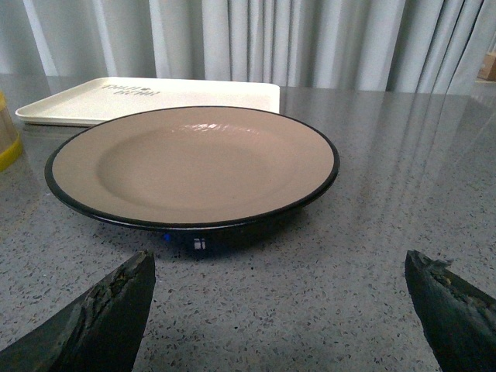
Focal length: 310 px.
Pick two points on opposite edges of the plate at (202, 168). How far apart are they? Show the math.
True span ≈ 20.3 cm
Opposite edges: (46, 168), (338, 168)
Apparent span = 338 − 46 = 292 px
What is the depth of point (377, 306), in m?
0.18
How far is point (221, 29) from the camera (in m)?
0.63
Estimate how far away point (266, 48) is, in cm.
64.5
